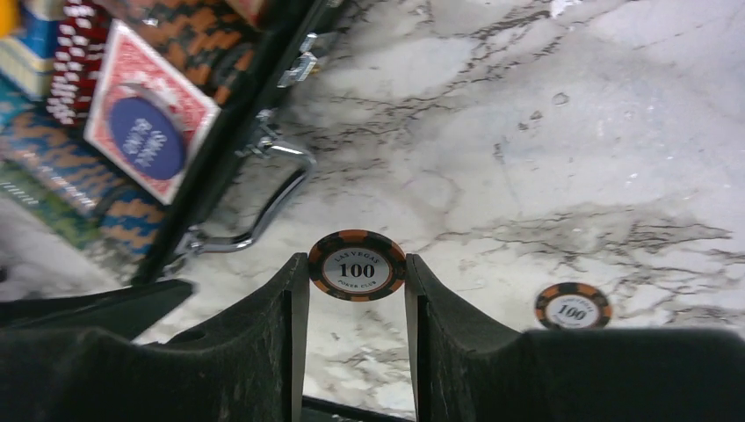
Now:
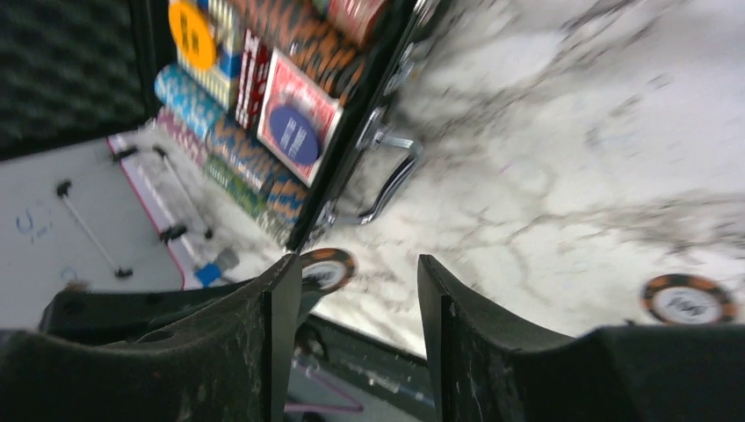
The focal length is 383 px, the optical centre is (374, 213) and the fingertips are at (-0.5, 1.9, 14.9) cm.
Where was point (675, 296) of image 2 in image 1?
[564, 304]
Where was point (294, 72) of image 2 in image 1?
[148, 54]
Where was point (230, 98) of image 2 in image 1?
[42, 85]
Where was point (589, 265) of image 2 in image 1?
[488, 280]
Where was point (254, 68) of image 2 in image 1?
[82, 44]
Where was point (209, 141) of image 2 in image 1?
[4, 143]
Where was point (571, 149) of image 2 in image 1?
[476, 163]
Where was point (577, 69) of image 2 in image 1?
[487, 79]
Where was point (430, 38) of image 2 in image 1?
[331, 32]
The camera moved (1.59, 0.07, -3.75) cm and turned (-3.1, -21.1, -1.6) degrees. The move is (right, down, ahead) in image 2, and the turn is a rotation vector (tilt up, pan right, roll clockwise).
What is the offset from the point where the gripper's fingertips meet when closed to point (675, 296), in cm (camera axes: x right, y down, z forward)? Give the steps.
In image 1: (564, 304)
Lens distortion: small
Without the rotation = (564, 304) rotated by (3.1, 21.1, 1.6) degrees = (783, 317)
Parallax in x = 783 - 675 = 108 px
Pixels from centre = 783 - 374 = 409 px
Depth = (focal length · move right - pixels from centre · move ahead) / parallax = (383 · 1.59 - 409 · (-3.75)) / 108 = (608.97 - (-1533.75)) / 108 = 2142.72 / 108 = 19.8 cm
Right of the camera ≈ 15.8 cm
Down from the camera ≈ 4.4 cm
Offset = (right, down, depth) - fingertips = (15.8, 4.4, 19.8) - (-0.5, 1.9, 14.9) = (16.3, 2.5, 4.9) cm
Is that point where the fingertips would close? no
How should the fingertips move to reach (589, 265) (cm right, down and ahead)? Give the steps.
In image 1: (488, 280)
Lens distortion: small
Without the rotation = (488, 280) rotated by (3.1, 21.1, 1.6) degrees = (665, 276)
Parallax in x = 665 - 589 = 76 px
Pixels from centre = 665 - 374 = 291 px
Depth = (focal length · move right - pixels from centre · move ahead) / parallax = (383 · 1.59 - 291 · (-3.75)) / 76 = (608.97 - (-1091.25)) / 76 = 1700.22 / 76 = 22.4 cm
Right of the camera = (x - centre x) · depth / focal length = (589 - 374) · 22.4 / 383 = 12.6 cm
Down from the camera = (y - centre y) · depth / focal length = (265 - 213) · 22.4 / 383 = 3.0 cm
Offset = (right, down, depth) - fingertips = (12.6, 3.0, 22.4) - (-0.5, 1.9, 14.9) = (13.1, 1.1, 7.5) cm
Is that point where the fingertips would close? no
